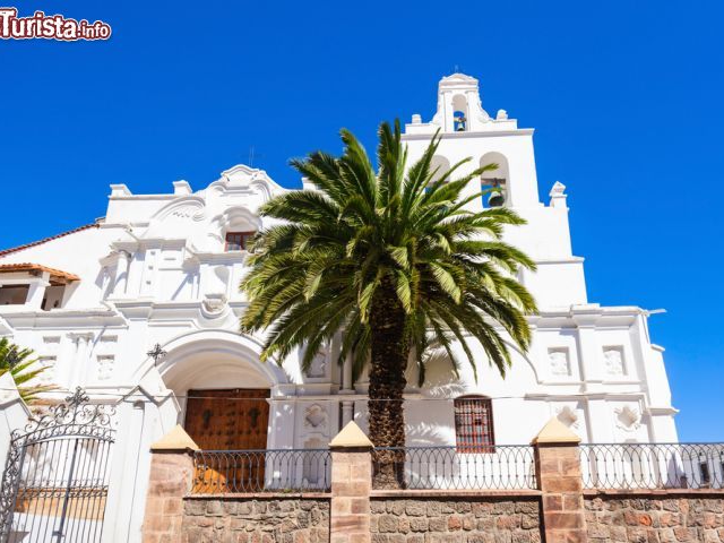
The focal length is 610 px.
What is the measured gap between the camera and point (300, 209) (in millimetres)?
15812

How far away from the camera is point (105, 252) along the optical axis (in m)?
24.5

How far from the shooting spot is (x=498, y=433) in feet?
59.4

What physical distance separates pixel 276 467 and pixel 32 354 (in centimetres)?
942

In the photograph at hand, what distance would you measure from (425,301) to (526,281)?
20.7ft

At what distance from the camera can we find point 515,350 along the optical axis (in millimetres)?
19316

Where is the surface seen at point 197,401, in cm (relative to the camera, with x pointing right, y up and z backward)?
(-571, -449, -2107)

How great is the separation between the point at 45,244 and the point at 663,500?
24360 millimetres

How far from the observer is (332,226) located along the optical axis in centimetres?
1512

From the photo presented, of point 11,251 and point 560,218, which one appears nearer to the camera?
point 560,218

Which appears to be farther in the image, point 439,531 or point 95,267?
point 95,267

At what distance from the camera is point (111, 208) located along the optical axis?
24.9 meters

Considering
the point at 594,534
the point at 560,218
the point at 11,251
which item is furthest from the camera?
the point at 11,251

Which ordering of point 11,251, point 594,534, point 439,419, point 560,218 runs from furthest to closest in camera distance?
point 11,251 > point 560,218 > point 439,419 > point 594,534

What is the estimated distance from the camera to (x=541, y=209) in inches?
858

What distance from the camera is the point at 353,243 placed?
13.5m

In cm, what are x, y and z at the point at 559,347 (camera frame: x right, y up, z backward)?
(622, -241, -1941)

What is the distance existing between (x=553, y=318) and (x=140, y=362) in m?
13.3

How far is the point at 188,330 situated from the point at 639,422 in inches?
557

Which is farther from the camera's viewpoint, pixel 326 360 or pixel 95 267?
pixel 95 267

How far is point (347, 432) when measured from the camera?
12036mm

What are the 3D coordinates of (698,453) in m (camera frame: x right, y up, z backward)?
(6.53, -3.53, -12.02)

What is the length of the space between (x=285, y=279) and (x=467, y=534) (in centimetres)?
717
